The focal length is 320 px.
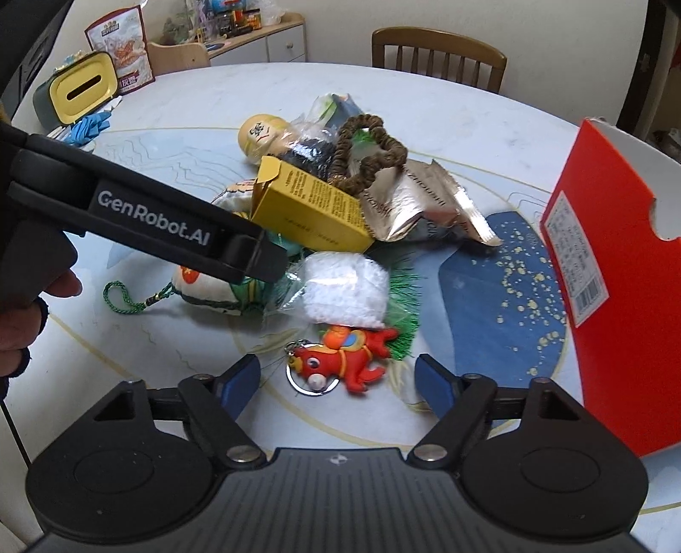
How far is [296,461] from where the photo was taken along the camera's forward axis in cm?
5.4

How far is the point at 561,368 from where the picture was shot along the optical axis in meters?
0.160

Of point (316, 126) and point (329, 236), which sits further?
point (316, 126)

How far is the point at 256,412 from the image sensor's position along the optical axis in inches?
6.02

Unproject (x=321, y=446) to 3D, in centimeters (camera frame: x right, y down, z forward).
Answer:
(-0.8, 8.0, 14.2)

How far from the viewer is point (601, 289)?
5.72 inches

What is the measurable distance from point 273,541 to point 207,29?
1243mm

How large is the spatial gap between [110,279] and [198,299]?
11.2 centimetres

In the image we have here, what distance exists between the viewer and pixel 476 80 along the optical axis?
2.749 feet

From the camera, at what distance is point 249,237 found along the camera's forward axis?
0.092m

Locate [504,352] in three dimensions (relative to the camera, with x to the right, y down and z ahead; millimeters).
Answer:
(101, 41, 170)

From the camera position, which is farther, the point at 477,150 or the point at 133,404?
the point at 477,150

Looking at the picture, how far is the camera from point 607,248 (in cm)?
14.1

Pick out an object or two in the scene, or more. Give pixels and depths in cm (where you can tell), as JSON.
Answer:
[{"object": "yellow tissue holder", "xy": [81, 89]}, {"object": "red horse keychain", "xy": [344, 357], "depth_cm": 15.7}, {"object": "red cardboard box", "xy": [616, 272]}]

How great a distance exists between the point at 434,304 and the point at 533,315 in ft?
0.238

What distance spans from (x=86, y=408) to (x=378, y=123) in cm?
28.4

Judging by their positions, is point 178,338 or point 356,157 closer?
point 178,338

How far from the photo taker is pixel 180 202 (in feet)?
0.246
